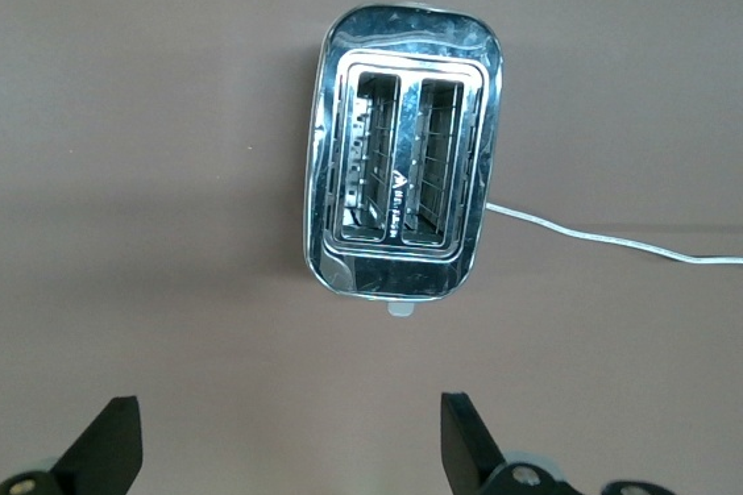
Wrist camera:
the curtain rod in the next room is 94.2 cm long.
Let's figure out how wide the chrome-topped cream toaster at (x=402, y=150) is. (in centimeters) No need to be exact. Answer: 16 cm
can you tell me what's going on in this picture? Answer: a shiny two-slot toaster with a pale cord sits on a plain brownish-grey surface, seen from above with two black gripper fingers at the bottom edge.
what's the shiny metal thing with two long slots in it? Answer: a toaster
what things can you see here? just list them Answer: toaster, power cord, black gripper fingers
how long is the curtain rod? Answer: 94.2 cm
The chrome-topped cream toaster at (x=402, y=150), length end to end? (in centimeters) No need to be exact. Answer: 25 cm
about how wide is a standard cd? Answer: a standard cd is about 12 cm across.
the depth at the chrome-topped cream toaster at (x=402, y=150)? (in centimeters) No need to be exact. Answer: 42 cm
